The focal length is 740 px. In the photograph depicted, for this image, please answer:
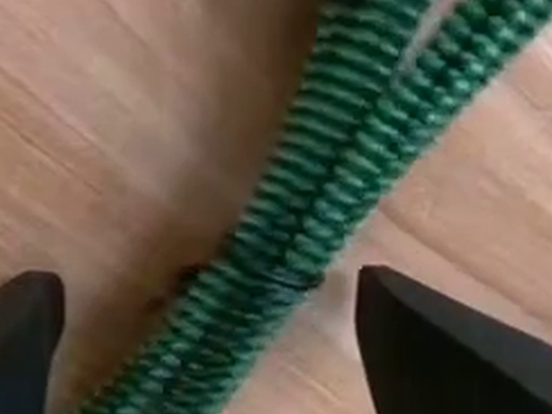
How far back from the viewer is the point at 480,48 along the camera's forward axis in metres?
0.090

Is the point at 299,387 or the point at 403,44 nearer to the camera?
the point at 403,44

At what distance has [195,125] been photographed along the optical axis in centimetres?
9.5

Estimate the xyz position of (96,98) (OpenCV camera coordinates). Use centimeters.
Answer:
(-2.3, -1.4, 9.0)

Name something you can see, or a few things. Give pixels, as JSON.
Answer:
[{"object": "green cable", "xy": [365, 182]}]

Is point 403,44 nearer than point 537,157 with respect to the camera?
Yes

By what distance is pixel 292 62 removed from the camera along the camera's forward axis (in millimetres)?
95

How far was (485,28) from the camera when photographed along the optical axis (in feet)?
0.293

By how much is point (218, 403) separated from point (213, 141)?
38mm

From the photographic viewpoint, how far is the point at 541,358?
0.266ft

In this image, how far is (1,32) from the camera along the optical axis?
0.084 metres

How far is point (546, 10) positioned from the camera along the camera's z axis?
3.52 inches

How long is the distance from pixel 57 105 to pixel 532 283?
0.244 feet

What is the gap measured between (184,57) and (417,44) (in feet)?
0.094

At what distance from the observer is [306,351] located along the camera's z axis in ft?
0.372

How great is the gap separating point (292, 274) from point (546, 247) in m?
0.040

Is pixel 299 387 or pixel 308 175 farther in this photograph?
pixel 299 387

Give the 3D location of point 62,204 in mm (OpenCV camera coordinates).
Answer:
(-29, 0, 95)
